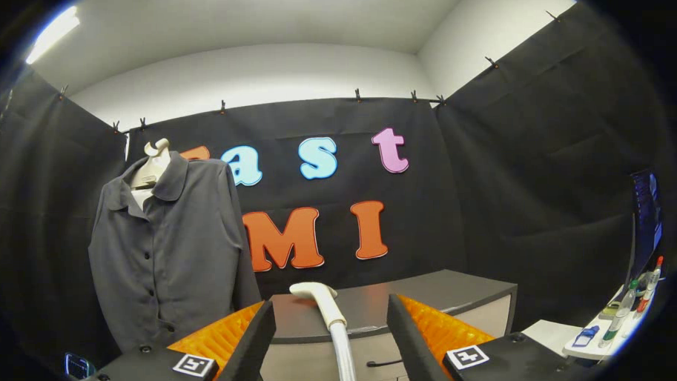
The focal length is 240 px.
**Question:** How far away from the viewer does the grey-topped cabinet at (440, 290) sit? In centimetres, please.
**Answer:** 50.4

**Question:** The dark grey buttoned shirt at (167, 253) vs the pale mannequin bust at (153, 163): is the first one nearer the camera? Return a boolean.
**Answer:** True

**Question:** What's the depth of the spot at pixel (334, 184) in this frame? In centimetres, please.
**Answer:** 120.1

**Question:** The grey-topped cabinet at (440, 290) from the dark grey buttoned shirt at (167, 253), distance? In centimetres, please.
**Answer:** 63.3

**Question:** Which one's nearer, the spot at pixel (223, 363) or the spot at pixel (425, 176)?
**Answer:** spot at pixel (223, 363)

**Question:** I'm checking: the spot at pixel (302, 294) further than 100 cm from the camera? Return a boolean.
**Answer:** False

